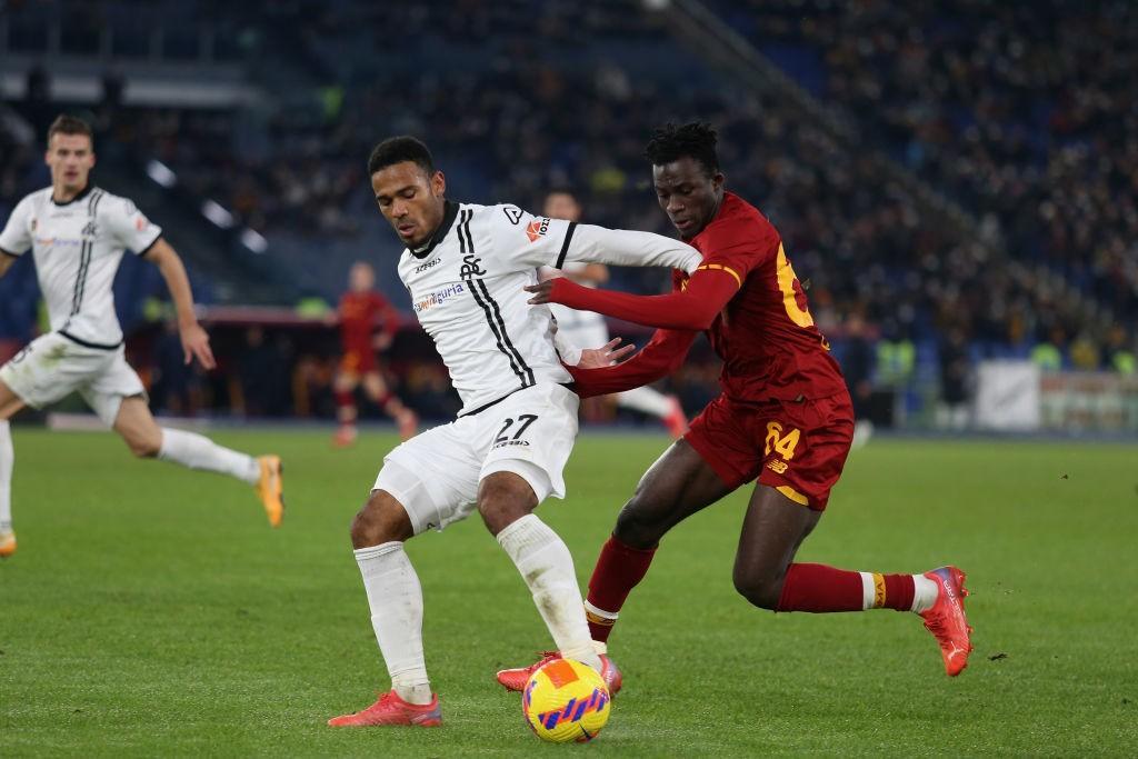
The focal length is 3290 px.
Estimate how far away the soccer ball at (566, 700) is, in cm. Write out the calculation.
Opposite edges: (522, 700), (611, 700)
Physical span ~ 29.2 cm
Span in pixels = 611 - 522 = 89 px
Distance = focal length * physical span / span in pixels = 3290 * 29.2 / 89 = 1079.4 cm
